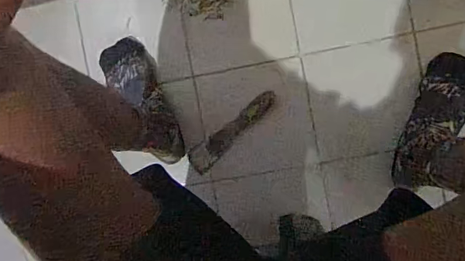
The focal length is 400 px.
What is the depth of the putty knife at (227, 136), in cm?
75.1
